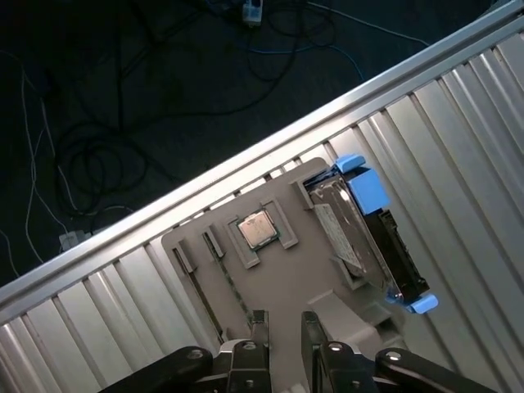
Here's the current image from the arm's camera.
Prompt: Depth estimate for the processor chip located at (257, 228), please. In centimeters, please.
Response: Approximately 35.4 cm

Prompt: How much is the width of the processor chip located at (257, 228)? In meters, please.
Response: Approximately 0.036 m

